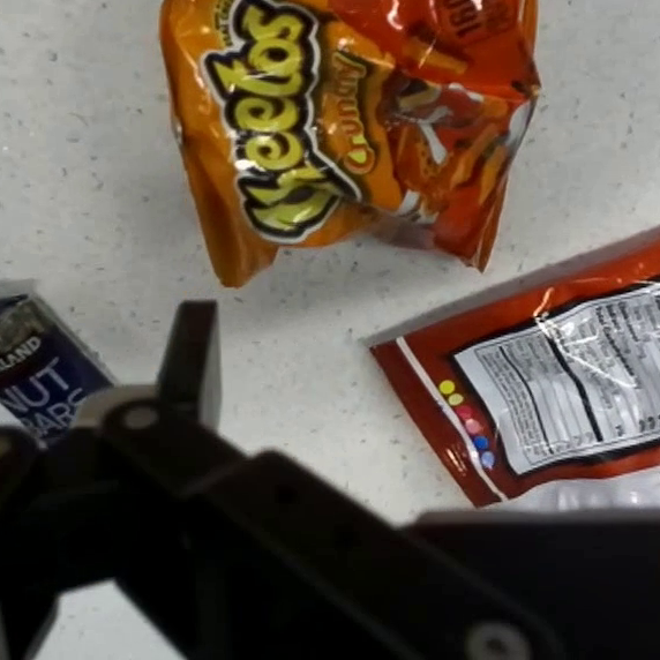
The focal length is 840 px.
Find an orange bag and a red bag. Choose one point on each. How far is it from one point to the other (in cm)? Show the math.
Orange bag: pixel (343, 100), depth ≈ 21.4 cm
Red bag: pixel (584, 370), depth ≈ 28.7 cm
Gap in the image plane ≈ 11.8 cm
Depth gap = 28.7 - 21.4 = 7.3 cm
Straight-line distance = sqrt(gap in the image plane^2 + depth gap^2) = sqrt(11.8^2 + 7.3^2) = 13.9 cm
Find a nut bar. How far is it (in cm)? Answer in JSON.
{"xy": [23, 361], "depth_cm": 28.8}
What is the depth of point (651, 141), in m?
0.274
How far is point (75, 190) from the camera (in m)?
0.277
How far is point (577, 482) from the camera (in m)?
0.288
